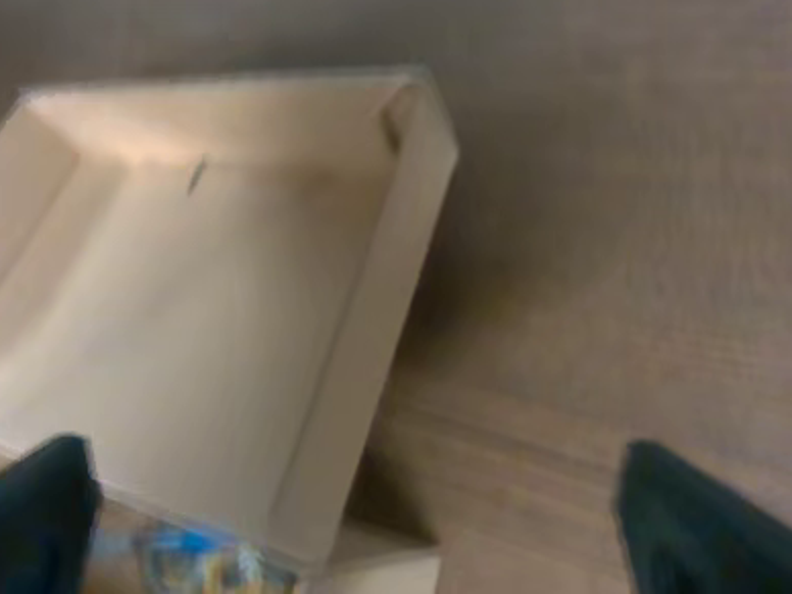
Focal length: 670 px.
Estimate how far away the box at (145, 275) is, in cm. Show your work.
Physical span ≈ 14.6 cm
Edges: (129, 507), (159, 83)
Span in pixels = √((159 - 129)² + (507 - 83)²) = 425 px
Distance from the camera = focal length × physical span / span in pixels = 670 × 14.6 / 425 = 23.0 cm
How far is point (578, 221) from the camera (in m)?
0.271
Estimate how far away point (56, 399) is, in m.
0.238
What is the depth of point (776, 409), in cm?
21.9
